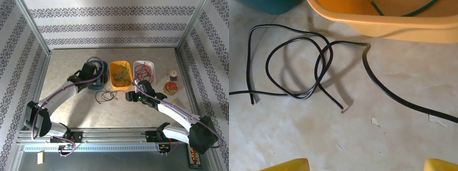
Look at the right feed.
<question>Along the approach direction, how far is the orange tub @ (354, 8) past the fingertips in mm? Use a full sentence.</question>
<answer>The forward offset of the orange tub @ (354, 8) from the gripper's fingertips along the approach axis is 169 millimeters.</answer>
<question>which way to nudge the arm for the orange tub @ (354, 8), left or right
Use a full sentence.</question>
<answer>Relative to the gripper, the orange tub @ (354, 8) is on the left.</answer>
<question>How far should the fingers shift up or down, in the wrist frame, to be in line with the orange tub @ (354, 8) in mm? Use a full sentence.</question>
<answer>Relative to where the jaws point in the wrist view, the orange tub @ (354, 8) is 46 millimeters up.</answer>
